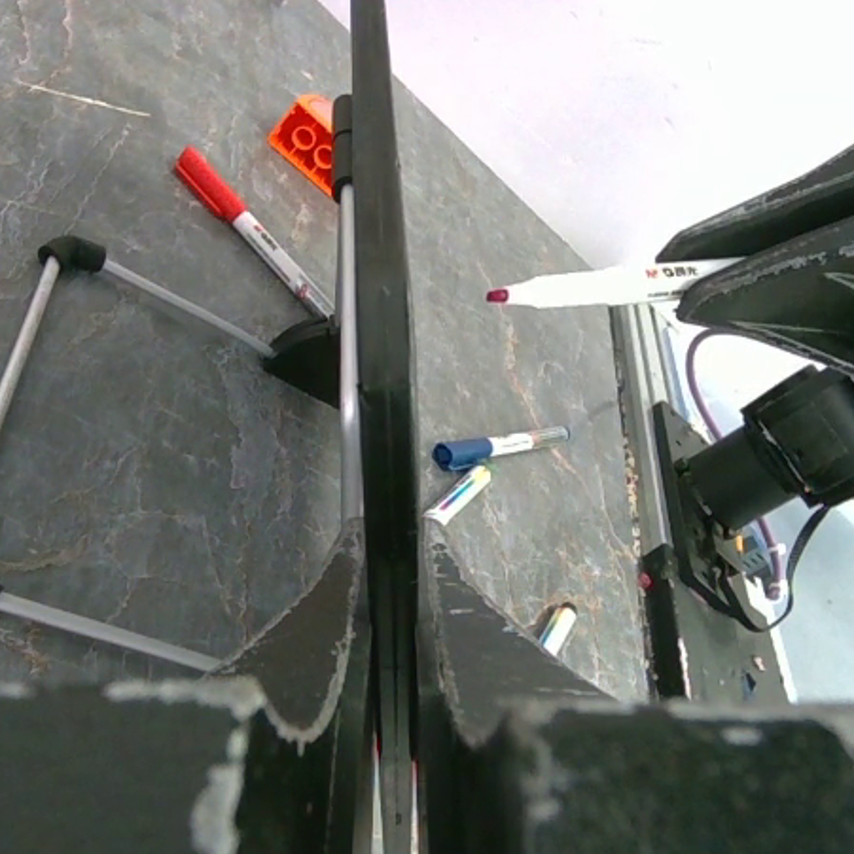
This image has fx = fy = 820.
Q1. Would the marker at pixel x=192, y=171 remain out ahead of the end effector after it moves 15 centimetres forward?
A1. yes

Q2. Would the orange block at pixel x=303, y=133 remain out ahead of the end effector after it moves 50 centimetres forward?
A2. no

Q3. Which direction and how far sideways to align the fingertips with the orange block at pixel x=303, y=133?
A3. 0.058 metres left

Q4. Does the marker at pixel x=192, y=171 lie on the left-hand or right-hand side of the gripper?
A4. left

